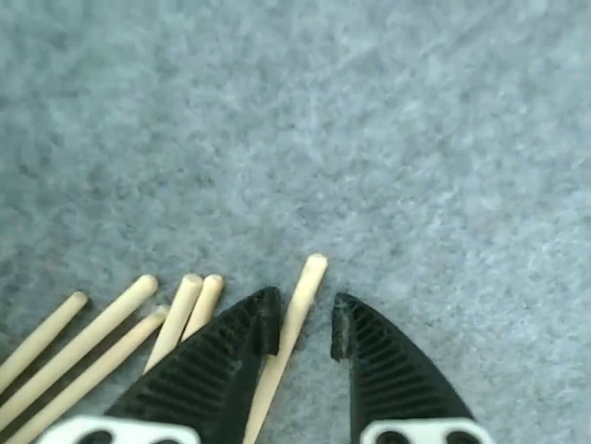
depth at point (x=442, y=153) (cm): 10
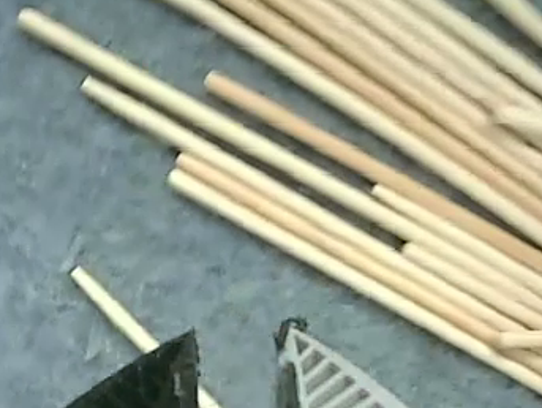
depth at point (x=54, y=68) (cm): 22
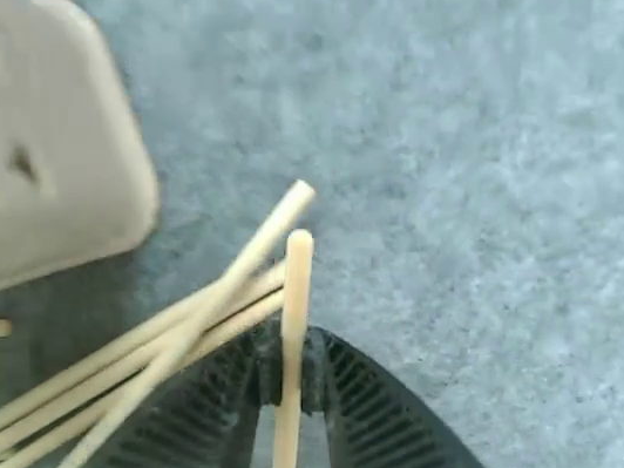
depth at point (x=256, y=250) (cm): 15
